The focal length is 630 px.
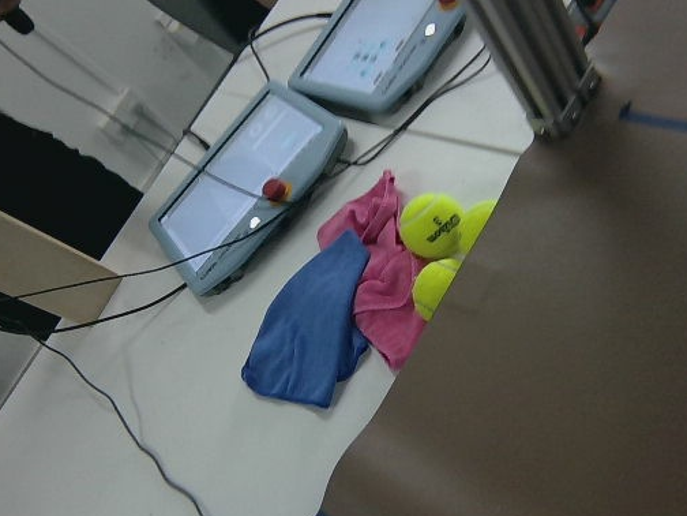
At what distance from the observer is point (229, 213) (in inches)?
37.58

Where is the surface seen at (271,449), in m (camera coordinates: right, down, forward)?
(-0.082, 0.221, 0.730)

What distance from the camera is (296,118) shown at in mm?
969

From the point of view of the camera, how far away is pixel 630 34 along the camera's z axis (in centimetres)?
55.3

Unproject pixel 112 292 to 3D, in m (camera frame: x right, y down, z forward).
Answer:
(-0.399, 0.060, 1.104)

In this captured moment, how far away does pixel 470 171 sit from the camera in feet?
2.439

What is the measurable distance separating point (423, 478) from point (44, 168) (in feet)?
3.783

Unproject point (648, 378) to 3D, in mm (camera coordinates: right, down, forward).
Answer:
(196, 78, 403)

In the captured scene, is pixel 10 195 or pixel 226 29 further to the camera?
pixel 226 29

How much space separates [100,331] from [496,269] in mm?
767

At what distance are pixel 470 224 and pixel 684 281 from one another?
24.3 centimetres

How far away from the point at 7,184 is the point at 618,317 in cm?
119.0

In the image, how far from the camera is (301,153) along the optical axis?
91.6cm

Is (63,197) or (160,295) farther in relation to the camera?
(63,197)

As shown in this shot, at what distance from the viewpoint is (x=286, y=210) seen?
0.887 meters

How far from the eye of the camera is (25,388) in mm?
1098

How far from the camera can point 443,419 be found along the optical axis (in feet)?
1.532

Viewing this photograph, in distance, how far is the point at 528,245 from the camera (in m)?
0.502

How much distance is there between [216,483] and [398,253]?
349 mm

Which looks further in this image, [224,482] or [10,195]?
[10,195]

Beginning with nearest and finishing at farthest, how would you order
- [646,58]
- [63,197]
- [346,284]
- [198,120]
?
[646,58] → [346,284] → [198,120] → [63,197]

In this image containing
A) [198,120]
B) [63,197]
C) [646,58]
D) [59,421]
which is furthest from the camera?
[63,197]

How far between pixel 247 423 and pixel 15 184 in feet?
2.629
